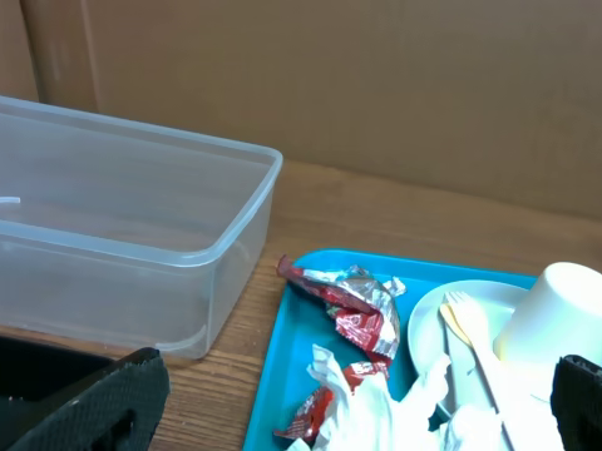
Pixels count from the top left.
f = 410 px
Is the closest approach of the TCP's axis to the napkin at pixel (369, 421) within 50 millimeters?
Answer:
no
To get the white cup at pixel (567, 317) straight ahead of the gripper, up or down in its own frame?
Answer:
down
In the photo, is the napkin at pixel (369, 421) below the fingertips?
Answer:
yes
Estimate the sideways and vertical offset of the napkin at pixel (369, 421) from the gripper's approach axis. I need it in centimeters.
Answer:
right by 0.5 centimeters, down by 10.8 centimeters
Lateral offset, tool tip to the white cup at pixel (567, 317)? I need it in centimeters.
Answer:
right by 14.0 centimeters
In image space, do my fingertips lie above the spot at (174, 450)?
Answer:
yes
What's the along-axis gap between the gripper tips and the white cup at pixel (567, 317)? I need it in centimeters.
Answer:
14.9 centimeters
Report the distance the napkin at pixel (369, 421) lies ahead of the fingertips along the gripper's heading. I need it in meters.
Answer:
0.072 meters
